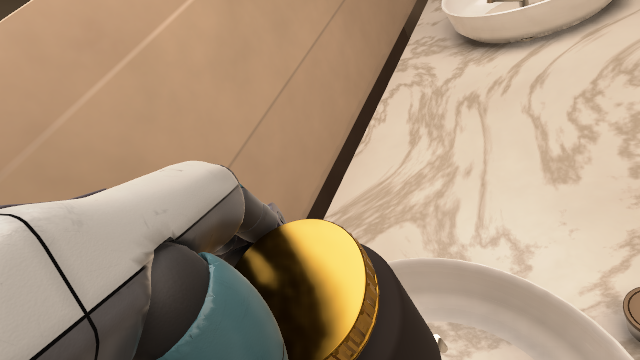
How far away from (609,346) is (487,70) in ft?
2.755

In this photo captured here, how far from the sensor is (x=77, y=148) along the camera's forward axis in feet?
1.964

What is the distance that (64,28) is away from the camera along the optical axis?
0.583 m

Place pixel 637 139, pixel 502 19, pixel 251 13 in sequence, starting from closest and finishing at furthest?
1. pixel 637 139
2. pixel 251 13
3. pixel 502 19

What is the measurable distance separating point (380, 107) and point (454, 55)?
0.299 metres

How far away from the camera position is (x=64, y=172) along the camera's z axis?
585 mm

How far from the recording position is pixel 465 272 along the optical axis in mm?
609

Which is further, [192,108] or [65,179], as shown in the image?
[192,108]

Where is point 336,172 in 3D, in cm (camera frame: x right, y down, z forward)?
(6.3, -2.9, 138.5)

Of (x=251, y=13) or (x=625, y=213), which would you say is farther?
(x=251, y=13)

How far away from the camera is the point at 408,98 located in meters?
1.185

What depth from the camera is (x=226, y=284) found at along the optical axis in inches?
3.78

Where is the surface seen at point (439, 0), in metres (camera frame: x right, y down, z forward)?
(0.502, -0.754, 1.523)

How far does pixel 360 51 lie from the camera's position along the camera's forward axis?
4.162ft

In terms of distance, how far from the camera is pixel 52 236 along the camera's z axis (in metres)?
0.071

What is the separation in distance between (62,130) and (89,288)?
638mm

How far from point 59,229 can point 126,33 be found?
711mm

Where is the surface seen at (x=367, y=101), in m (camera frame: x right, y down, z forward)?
(0.204, -0.337, 1.556)

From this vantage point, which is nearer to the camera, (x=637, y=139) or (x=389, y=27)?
(x=637, y=139)

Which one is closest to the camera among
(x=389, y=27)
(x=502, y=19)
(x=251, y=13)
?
(x=251, y=13)

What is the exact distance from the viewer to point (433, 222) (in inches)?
32.70

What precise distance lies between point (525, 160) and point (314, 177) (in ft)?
1.796

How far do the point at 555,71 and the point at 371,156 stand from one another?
1.727 feet
